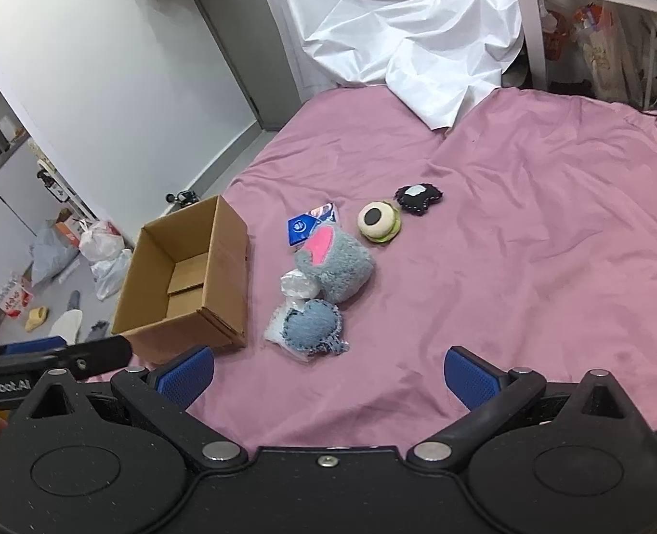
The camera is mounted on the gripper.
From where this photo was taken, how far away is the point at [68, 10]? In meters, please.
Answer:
0.828 m
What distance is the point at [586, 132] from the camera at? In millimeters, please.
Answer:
419 mm
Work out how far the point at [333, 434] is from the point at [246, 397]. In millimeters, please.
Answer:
115 mm
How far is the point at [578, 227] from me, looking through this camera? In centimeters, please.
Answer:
34.0 cm
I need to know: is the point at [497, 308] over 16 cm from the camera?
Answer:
Yes
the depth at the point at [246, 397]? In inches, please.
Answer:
14.7 in
